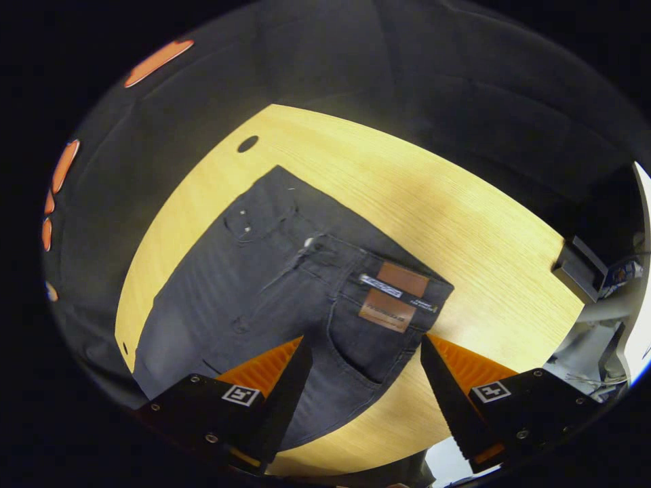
If I'm looking through this camera, how far away is the dark jeans at (243, 285)? Use a full sentence.
The picture puts the dark jeans at (243, 285) at a depth of 25.7 cm.
Give the depth of the pocket at (359, 339) relative to the camera. Use a full sentence.
The picture puts the pocket at (359, 339) at a depth of 19.3 cm.
How far is the spot at pixel (369, 140) from where the picture was taken? Use a full sentence.
The scene depth at the spot at pixel (369, 140) is 30.6 cm.
How far does the spot at pixel (358, 132) lie from the point of view of this shot? Use a full sentence.
The camera sees the spot at pixel (358, 132) at a depth of 32.1 cm.
Do you think the spot at pixel (216, 109) or the spot at pixel (316, 308) is closer to the camera? Use a full sentence.
Weighing the spot at pixel (216, 109) against the spot at pixel (316, 308) for camera distance, the nearer is the spot at pixel (316, 308).
How far is the spot at pixel (456, 104) from where the picture was taken? Use a full sentence.
From the viewpoint of this photo, the spot at pixel (456, 104) is 37.7 cm away.
What depth would a depth sensor at the camera report for the spot at pixel (331, 274)? Use a full sentence.
Seen from the camera, the spot at pixel (331, 274) lies at a depth of 22.7 cm.
